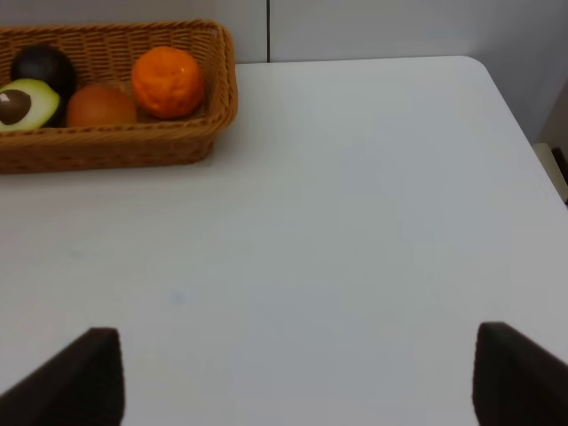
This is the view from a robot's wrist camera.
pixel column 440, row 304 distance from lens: 17.2 in.
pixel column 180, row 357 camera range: 15.8 in.
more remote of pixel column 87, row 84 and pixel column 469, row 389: Pixel column 87, row 84.
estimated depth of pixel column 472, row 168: 21.7 in.
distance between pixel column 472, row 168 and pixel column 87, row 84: 17.0 in.
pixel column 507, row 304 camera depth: 17.2 in.
